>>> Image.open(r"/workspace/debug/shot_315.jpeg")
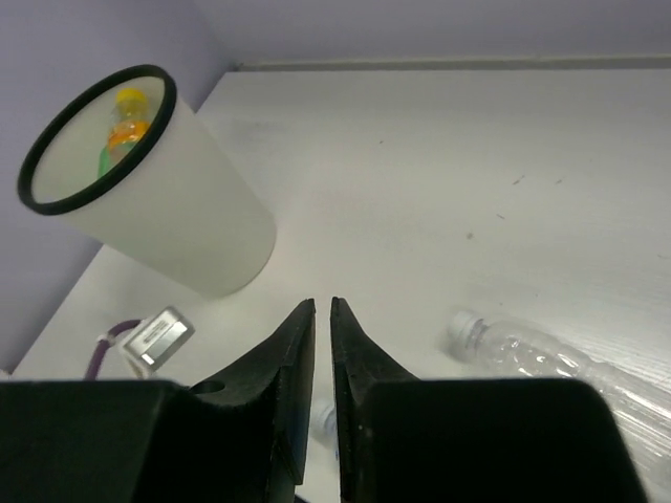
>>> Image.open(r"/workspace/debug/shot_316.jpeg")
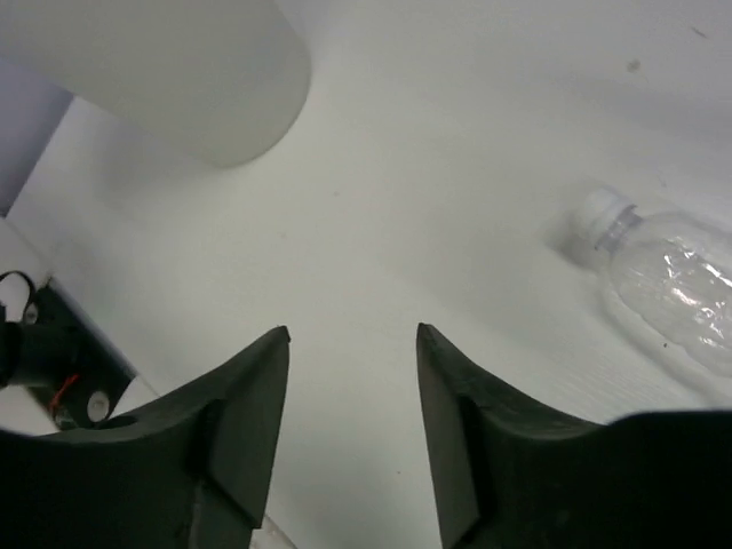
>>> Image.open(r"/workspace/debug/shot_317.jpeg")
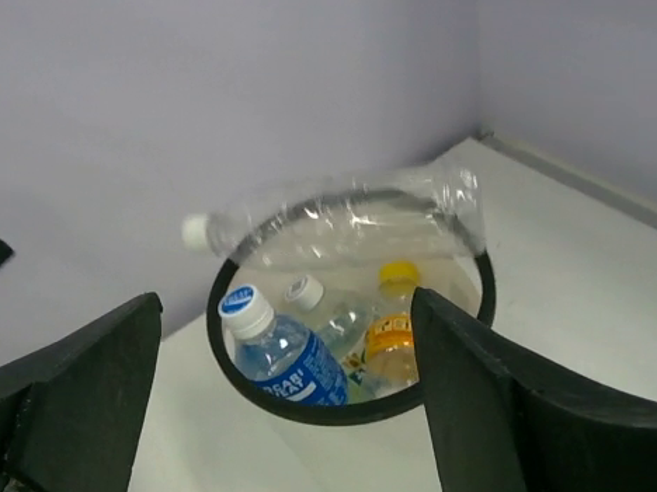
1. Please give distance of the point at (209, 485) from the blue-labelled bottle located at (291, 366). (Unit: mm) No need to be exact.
271
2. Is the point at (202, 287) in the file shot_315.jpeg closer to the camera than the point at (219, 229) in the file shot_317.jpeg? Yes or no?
no
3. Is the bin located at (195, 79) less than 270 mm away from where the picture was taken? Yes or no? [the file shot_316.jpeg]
no
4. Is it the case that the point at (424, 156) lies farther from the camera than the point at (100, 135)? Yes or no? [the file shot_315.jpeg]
yes
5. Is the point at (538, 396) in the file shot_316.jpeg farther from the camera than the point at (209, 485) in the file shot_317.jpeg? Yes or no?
no
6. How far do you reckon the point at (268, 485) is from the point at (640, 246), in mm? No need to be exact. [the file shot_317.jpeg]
484
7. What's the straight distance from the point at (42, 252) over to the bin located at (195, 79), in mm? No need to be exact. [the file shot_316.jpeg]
362
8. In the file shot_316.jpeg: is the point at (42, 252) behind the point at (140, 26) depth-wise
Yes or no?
yes
